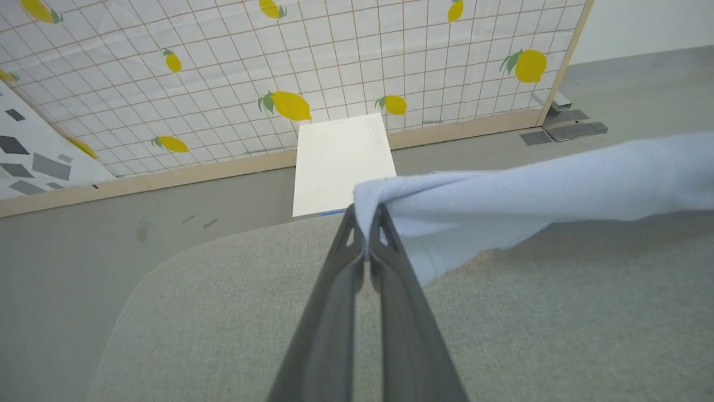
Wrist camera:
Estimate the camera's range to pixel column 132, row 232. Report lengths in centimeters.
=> 75.6 cm from the camera.
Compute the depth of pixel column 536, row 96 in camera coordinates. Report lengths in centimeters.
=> That's 71.9 cm.
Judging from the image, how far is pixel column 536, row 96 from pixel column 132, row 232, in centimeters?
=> My estimate is 118.3 cm.
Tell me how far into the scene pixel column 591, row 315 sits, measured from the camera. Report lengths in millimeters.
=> 168 mm or so.
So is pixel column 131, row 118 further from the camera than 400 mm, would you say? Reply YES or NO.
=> YES
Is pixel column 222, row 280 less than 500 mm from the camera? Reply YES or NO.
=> YES
